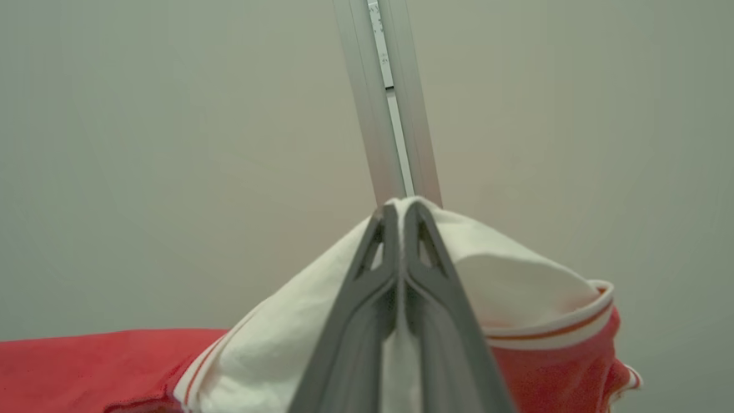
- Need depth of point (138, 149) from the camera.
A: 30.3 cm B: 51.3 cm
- B: 51.3 cm
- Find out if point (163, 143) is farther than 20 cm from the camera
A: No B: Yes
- B: Yes
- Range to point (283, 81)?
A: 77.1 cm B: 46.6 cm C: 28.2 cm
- B: 46.6 cm
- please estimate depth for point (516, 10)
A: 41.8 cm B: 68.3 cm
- A: 41.8 cm
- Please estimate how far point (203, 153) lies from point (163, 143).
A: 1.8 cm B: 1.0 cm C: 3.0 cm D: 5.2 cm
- D: 5.2 cm
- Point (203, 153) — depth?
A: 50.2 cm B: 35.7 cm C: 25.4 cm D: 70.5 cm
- A: 50.2 cm
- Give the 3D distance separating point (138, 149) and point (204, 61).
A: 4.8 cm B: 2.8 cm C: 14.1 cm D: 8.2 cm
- C: 14.1 cm
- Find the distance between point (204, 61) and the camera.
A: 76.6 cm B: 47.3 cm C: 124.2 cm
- B: 47.3 cm
